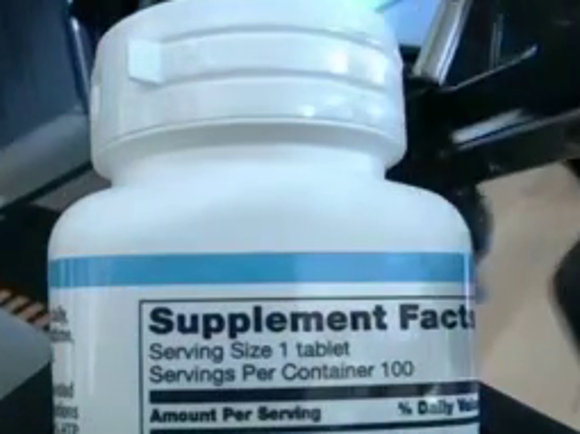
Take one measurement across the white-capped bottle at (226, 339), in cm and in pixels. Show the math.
True size ≈ 4.5 cm
Edges: (56, 344), (472, 334)
Size in the image = sqrt((472 - 56)^2 + (344 - 334)^2) = 416 px
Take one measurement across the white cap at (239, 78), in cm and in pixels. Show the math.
True size ≈ 3.6 cm
Edges: (91, 85), (400, 72)
Size in the image = sqrt((400 - 91)^2 + (85 - 72)^2) = 309 px
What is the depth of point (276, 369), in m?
0.072
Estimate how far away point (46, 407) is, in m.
0.087
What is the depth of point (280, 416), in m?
0.072
